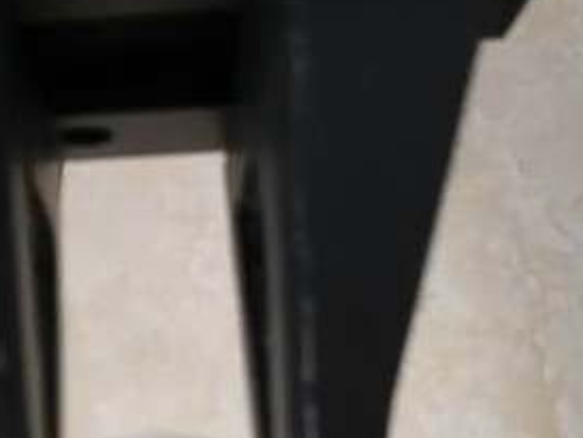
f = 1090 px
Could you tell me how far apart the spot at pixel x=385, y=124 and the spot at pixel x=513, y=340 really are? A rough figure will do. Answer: 318 mm
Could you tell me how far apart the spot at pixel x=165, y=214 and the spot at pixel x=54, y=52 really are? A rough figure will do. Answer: 321 mm
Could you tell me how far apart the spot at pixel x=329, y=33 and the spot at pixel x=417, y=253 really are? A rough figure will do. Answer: 22 mm
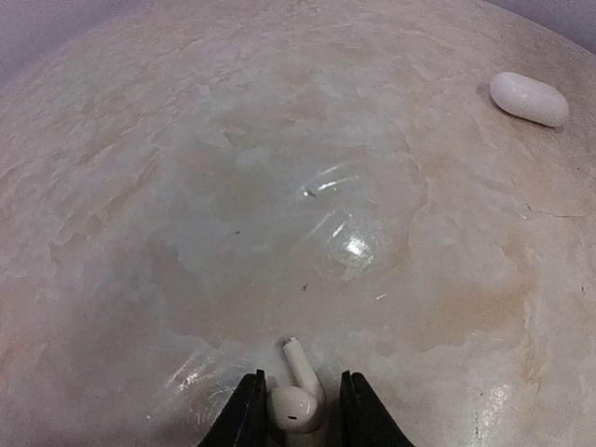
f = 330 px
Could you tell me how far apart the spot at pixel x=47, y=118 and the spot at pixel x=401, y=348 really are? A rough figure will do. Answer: 284 mm
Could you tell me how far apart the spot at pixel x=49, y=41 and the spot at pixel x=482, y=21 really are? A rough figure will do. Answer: 579 mm
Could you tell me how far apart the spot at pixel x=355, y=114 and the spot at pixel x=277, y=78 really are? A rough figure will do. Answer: 64 mm
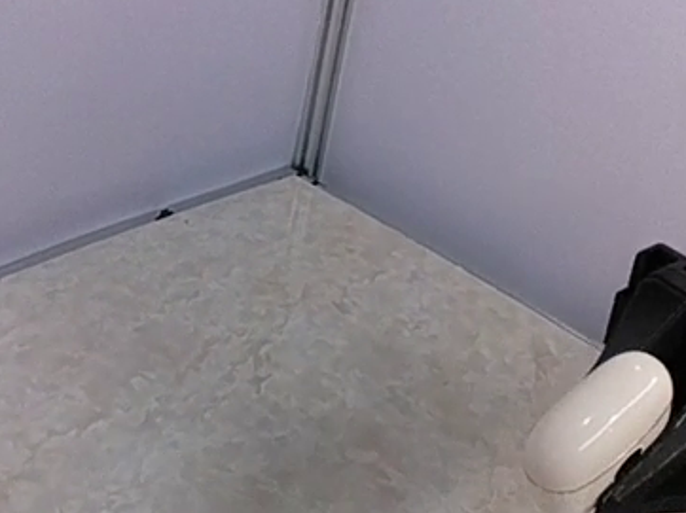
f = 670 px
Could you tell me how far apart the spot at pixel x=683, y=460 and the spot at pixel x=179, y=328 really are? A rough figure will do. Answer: 478 mm
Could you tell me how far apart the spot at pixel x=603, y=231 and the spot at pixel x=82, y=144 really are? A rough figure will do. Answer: 572 mm
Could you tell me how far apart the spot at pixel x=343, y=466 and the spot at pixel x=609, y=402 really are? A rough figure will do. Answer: 339 mm
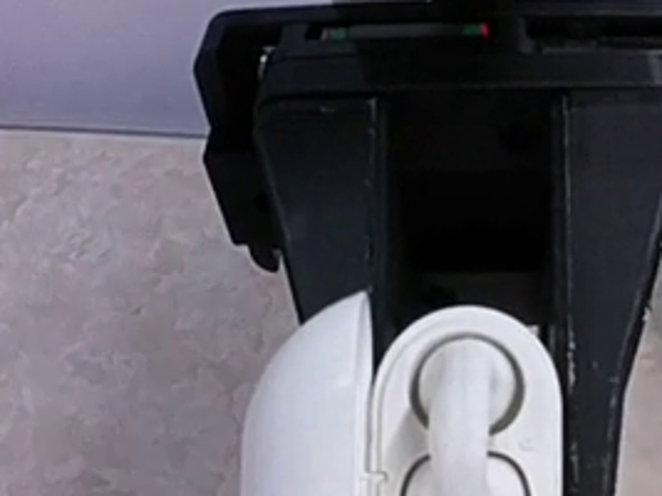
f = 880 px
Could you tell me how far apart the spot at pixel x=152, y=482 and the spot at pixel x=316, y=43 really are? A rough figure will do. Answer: 368 mm
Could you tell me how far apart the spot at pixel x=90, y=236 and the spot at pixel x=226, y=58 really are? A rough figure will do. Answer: 495 mm
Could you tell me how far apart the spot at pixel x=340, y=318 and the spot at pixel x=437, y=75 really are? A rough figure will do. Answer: 50 mm
